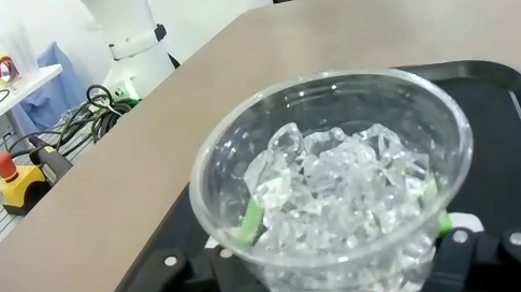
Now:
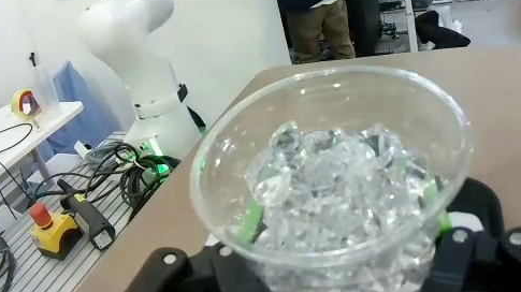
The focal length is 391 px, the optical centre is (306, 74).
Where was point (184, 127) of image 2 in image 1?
[161, 68]
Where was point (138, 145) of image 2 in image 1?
[112, 90]
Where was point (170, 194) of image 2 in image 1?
[136, 115]
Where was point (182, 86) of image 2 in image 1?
[159, 26]
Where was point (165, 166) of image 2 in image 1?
hidden
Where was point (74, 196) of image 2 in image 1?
[44, 149]
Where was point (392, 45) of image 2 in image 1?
hidden
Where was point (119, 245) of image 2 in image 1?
[73, 168]
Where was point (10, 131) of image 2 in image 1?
out of view
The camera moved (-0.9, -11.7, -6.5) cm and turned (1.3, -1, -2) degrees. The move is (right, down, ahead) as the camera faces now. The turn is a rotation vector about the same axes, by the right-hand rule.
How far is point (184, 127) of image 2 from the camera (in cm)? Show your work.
In image 1: (161, 68)
Lens distortion: too large to triangulate
Depth by eye ~ 81.7 cm
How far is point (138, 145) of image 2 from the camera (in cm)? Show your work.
In image 1: (112, 90)
Lens distortion: too large to triangulate
Depth by eye ~ 77.6 cm
